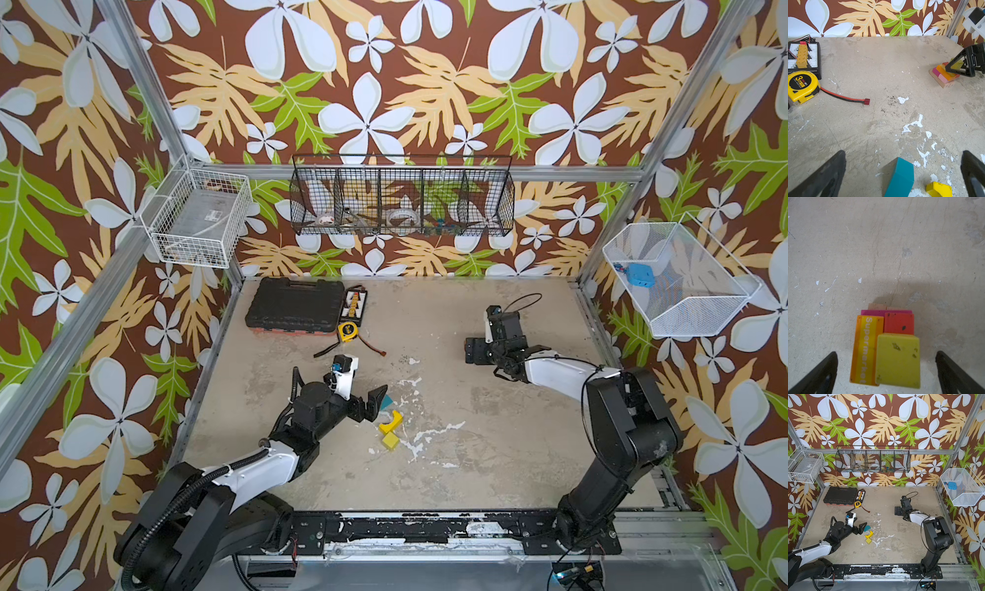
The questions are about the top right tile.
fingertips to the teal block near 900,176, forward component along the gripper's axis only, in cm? 4
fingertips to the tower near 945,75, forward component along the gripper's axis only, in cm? 28
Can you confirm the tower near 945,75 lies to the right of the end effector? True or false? true
